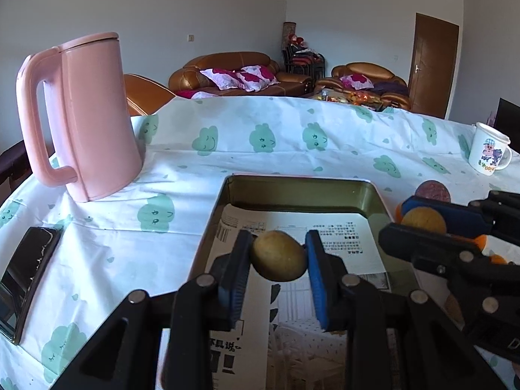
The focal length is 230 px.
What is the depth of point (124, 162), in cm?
26.8
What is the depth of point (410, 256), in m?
0.095
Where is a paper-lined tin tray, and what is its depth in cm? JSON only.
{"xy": [300, 185], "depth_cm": 22.9}
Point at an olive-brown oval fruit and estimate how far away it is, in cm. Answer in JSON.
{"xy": [278, 255], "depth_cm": 10.0}
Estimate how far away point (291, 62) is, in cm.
384.4
